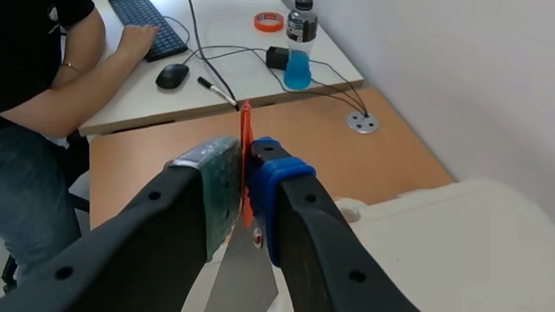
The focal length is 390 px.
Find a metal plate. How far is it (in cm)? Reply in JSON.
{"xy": [363, 125], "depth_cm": 91.8}
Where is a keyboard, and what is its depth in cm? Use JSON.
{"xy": [133, 8], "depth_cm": 121.9}
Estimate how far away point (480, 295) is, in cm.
40.2
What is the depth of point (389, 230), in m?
0.451
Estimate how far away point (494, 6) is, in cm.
63.6
